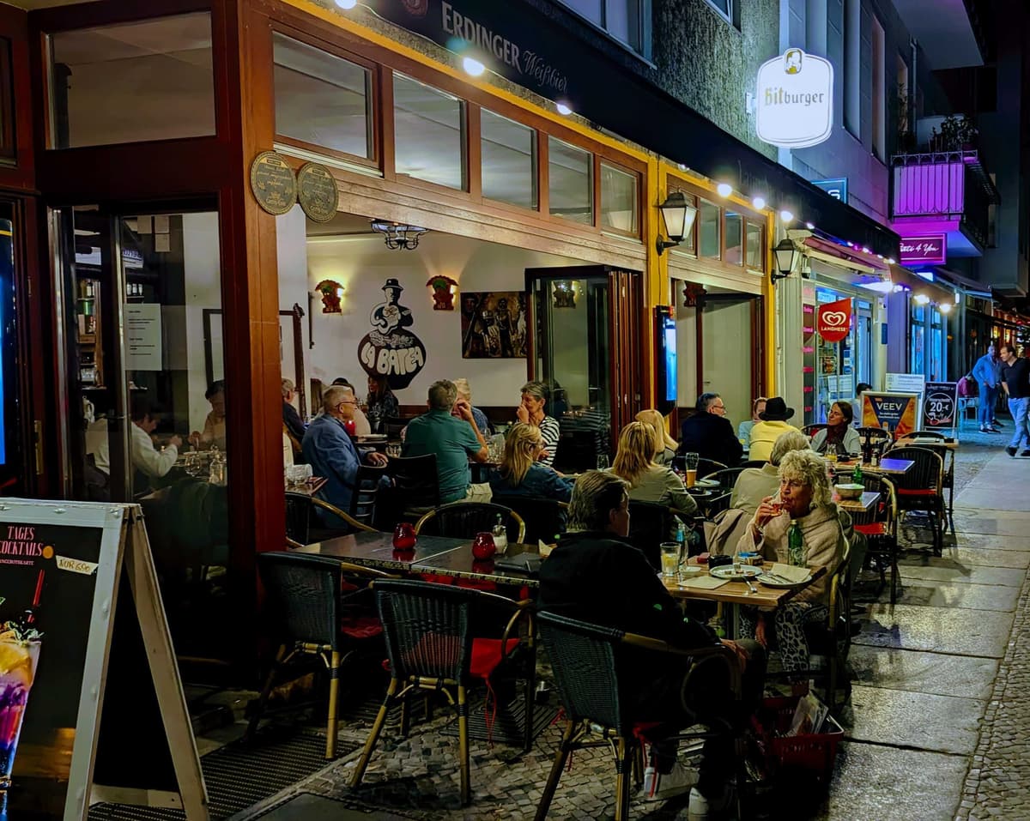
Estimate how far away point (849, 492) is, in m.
7.297
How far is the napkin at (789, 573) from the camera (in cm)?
478.5
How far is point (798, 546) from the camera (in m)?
5.070
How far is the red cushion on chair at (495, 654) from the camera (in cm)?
467.2
